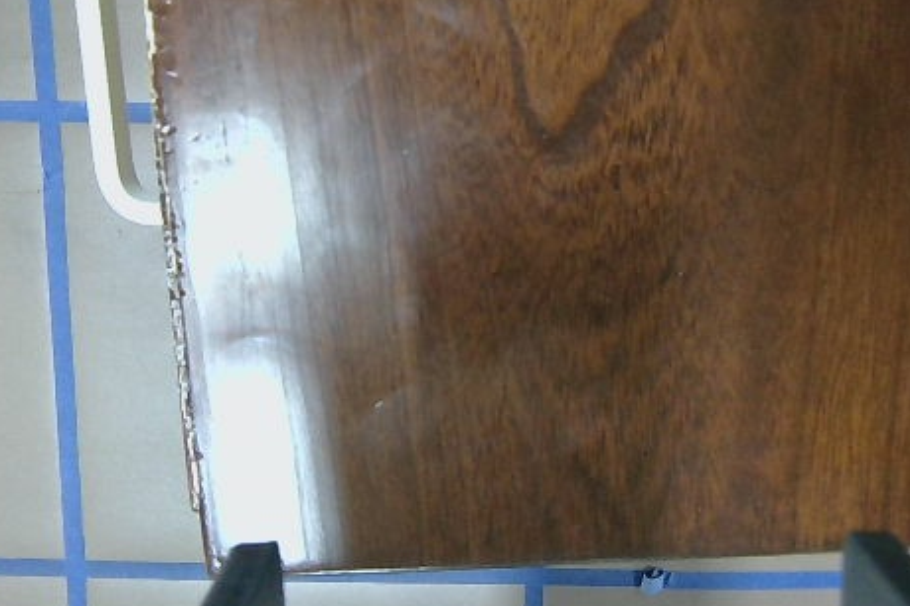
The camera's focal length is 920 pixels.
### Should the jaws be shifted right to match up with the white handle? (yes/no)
no

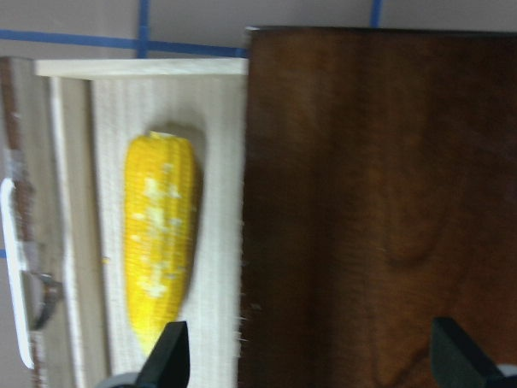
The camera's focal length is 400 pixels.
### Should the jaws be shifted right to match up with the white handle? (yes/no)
no

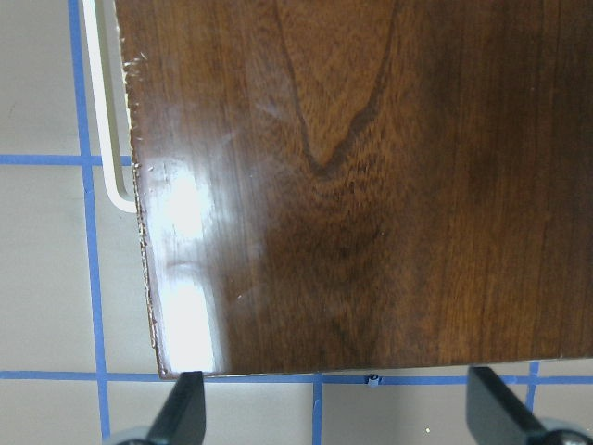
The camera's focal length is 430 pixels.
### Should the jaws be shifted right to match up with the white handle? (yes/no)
no

